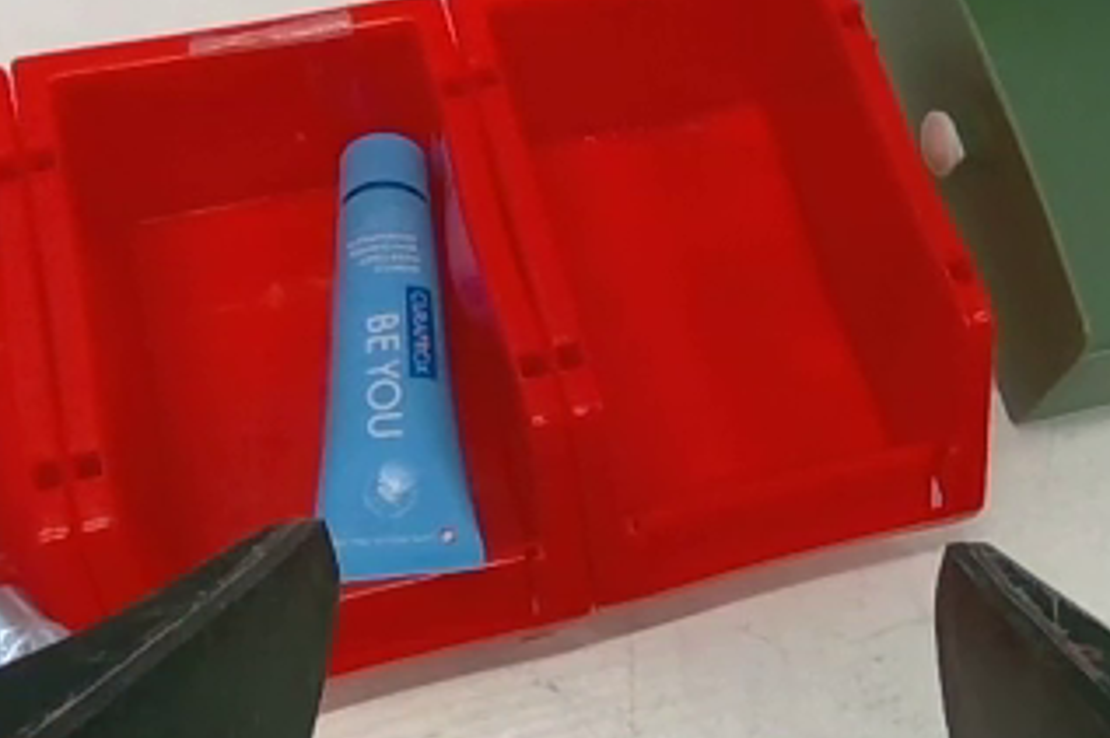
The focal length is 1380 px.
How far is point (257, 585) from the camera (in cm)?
12.5
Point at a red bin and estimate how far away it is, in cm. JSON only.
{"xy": [719, 494], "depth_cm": 38.3}
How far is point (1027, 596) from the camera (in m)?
0.119
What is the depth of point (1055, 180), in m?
0.489
